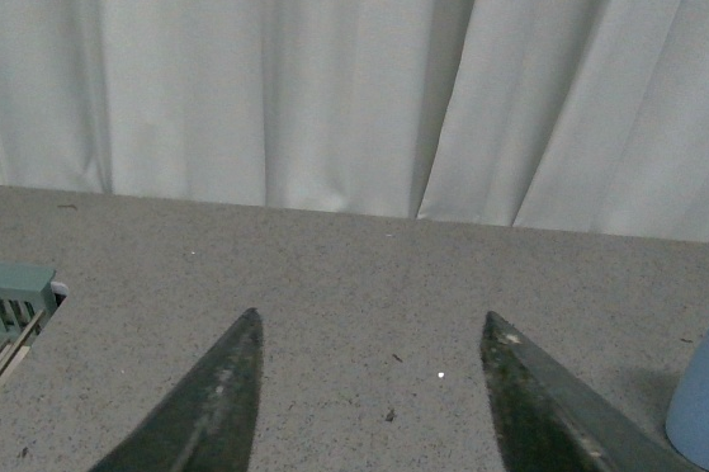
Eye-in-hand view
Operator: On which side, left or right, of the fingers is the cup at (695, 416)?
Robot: right
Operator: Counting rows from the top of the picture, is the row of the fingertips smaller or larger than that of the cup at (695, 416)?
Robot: smaller
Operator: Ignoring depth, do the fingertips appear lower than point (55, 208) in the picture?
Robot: yes
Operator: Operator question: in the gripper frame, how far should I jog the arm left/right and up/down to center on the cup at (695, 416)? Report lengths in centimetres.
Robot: 27.3 cm right; 24.1 cm down
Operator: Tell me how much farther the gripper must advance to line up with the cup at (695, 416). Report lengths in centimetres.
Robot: 17.8 cm
